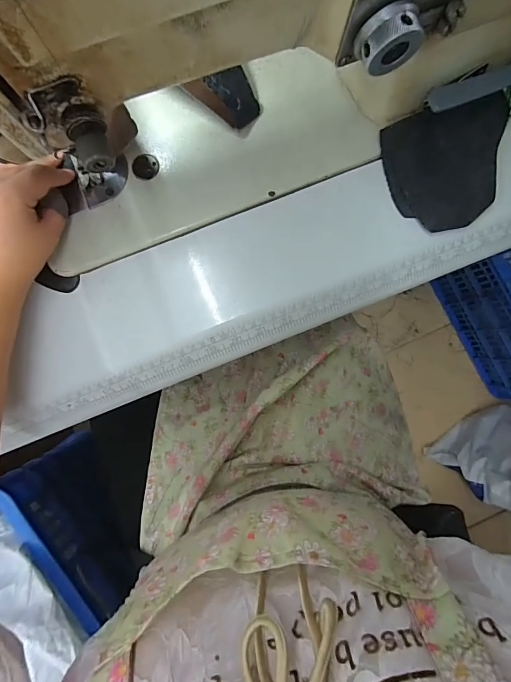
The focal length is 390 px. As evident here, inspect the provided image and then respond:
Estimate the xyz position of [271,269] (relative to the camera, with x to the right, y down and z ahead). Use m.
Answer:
(0.014, -0.068, 0.358)

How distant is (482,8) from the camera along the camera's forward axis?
245 mm

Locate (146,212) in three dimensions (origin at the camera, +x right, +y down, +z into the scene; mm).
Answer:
(-102, -121, 352)

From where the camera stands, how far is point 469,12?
243 mm

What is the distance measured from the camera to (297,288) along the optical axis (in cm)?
35.9

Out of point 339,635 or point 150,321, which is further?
point 150,321

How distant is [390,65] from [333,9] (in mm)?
48

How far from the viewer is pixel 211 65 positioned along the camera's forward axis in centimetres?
22.7

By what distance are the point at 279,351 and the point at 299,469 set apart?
14.6 cm

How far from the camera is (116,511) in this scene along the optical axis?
2.135 feet

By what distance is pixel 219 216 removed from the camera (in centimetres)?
35.3

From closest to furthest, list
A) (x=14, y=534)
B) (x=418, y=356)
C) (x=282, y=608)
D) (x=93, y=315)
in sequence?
(x=282, y=608), (x=93, y=315), (x=14, y=534), (x=418, y=356)

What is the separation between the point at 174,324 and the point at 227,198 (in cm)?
12.7

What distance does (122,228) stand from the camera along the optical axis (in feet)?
1.153

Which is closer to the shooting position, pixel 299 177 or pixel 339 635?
pixel 339 635

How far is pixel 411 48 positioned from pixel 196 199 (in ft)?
0.675

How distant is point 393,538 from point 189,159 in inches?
13.86

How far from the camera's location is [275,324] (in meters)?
0.368

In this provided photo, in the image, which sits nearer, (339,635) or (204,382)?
(339,635)

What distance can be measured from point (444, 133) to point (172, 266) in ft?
0.898

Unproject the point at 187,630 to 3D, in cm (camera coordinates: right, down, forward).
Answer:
(-4.0, 16.6, 24.4)

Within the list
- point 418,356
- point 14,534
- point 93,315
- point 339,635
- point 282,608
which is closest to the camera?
point 339,635

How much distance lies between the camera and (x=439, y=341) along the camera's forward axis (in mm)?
1042
